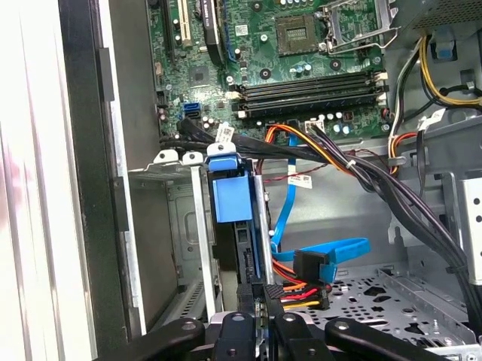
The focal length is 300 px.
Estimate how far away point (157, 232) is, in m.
0.285
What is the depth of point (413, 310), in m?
0.231
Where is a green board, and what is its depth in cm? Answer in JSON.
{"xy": [250, 25], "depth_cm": 32.2}
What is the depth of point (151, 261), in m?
0.253
